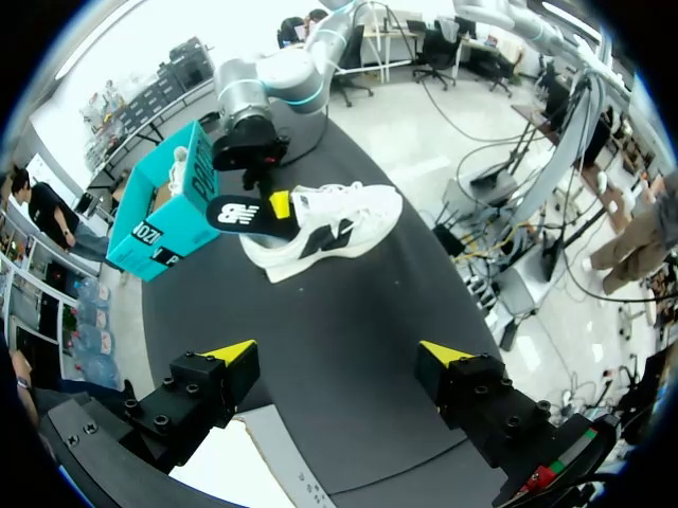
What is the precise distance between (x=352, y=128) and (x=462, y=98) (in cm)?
170.2

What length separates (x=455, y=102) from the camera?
1.934 meters

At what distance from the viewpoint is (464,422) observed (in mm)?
52

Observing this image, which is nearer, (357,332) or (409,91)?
(357,332)

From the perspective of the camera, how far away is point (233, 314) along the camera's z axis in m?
0.383

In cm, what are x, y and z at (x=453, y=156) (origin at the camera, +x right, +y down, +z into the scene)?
(93.8, -85.1, 152.4)

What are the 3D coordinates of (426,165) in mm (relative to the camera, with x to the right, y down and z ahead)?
(654, -710, 1494)

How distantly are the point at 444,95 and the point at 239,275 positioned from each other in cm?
302.2

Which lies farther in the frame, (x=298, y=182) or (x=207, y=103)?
(x=207, y=103)

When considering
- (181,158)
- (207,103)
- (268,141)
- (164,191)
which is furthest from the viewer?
(207,103)

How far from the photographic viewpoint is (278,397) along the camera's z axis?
0.313 meters

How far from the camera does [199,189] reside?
405mm

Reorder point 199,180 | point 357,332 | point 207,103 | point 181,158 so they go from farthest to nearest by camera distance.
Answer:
point 207,103 > point 181,158 > point 199,180 > point 357,332

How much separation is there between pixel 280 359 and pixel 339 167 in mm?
433

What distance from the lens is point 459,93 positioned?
2047 millimetres

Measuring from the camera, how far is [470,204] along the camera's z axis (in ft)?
3.098

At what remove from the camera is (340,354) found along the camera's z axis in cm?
33.6

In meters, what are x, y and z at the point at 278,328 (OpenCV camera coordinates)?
(-0.106, 0.119, 0.364)

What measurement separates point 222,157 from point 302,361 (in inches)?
13.49

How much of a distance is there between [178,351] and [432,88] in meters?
3.407

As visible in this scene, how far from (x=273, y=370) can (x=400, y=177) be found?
4.825ft

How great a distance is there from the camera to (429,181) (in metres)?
1.425

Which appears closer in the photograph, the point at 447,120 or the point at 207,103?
the point at 447,120
